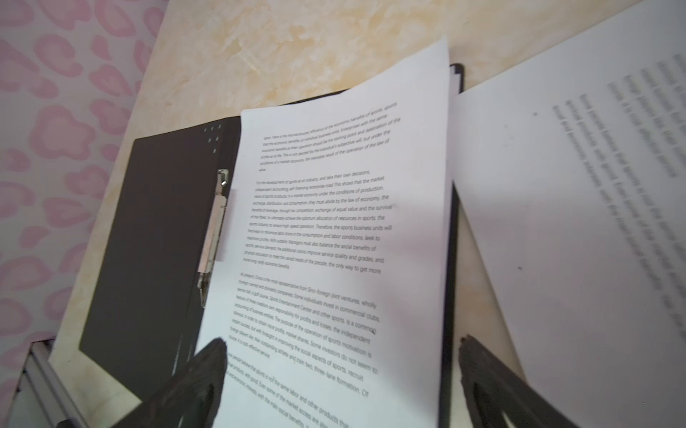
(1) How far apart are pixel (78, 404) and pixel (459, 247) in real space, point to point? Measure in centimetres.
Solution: Looks like 51 cm.
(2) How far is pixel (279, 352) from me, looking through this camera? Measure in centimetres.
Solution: That's 19 cm.
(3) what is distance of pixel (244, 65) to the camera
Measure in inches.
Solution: That's 12 in.
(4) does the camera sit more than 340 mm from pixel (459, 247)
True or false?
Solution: False
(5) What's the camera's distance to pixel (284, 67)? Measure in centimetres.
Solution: The depth is 26 cm.
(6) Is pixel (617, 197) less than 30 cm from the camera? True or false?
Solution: True
